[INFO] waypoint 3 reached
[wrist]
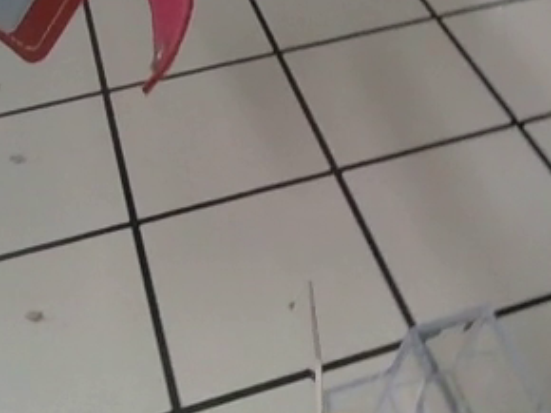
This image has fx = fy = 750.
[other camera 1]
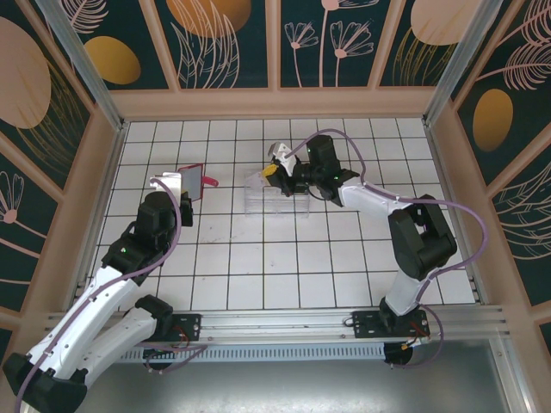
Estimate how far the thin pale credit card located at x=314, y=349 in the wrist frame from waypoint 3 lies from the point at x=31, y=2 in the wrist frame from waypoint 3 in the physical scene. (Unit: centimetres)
16.8cm

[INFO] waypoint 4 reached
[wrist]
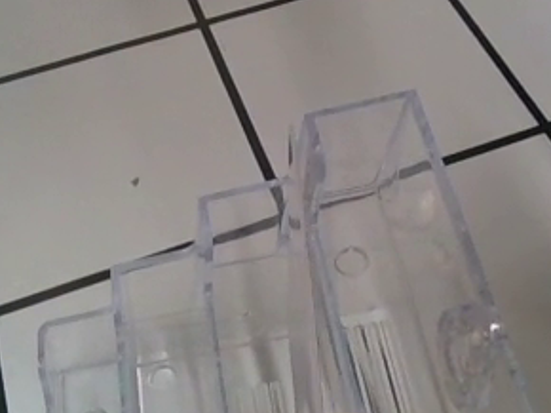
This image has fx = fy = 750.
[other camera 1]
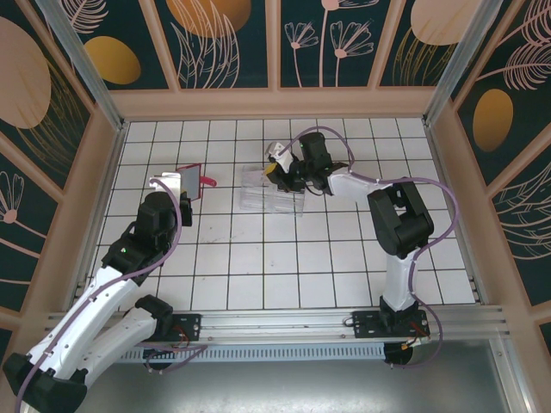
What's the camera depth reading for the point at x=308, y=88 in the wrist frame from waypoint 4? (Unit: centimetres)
28.2cm

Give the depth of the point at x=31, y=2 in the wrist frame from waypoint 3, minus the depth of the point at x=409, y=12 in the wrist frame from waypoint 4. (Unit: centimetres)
-7.5cm

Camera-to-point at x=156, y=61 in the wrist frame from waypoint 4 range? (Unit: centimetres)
29.5cm

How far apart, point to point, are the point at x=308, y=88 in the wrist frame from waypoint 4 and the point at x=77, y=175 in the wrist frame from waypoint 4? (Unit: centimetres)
9.0cm

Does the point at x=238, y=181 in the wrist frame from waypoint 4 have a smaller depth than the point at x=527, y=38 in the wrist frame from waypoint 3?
yes

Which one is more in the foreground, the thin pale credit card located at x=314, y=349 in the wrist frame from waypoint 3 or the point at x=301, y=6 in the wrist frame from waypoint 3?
the thin pale credit card located at x=314, y=349 in the wrist frame from waypoint 3

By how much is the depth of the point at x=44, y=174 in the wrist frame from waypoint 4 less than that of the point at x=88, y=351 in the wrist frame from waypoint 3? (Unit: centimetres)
4.4cm

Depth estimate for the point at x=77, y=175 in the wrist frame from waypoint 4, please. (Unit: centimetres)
26.6cm

